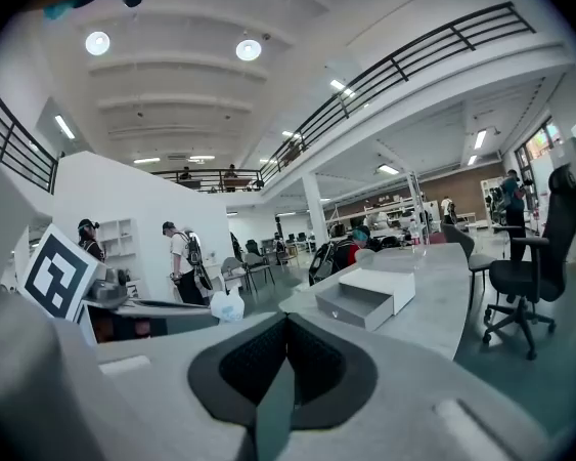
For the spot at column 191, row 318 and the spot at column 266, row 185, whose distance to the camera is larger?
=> The spot at column 266, row 185, I'd say.
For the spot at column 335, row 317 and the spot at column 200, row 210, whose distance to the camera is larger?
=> The spot at column 200, row 210, I'd say.
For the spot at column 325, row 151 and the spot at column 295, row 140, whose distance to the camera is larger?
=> The spot at column 295, row 140, I'd say.
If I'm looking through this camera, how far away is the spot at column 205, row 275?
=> About 2.19 metres.
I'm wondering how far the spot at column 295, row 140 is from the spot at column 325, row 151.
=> My estimate is 1.35 metres.
